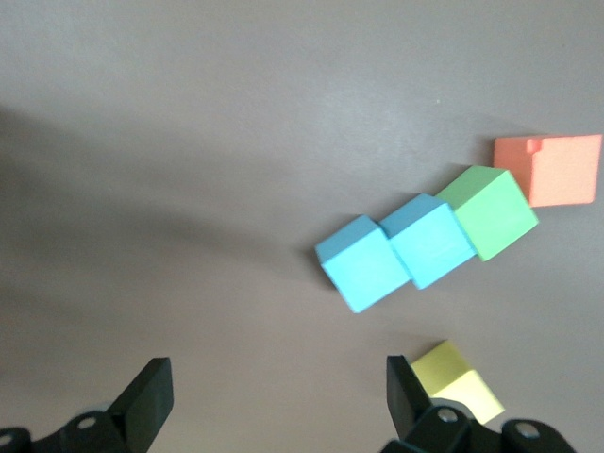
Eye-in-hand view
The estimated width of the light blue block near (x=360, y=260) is 6.0 cm.
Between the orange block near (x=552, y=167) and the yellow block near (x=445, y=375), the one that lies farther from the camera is the yellow block.
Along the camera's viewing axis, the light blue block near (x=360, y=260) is 32.5 cm out.
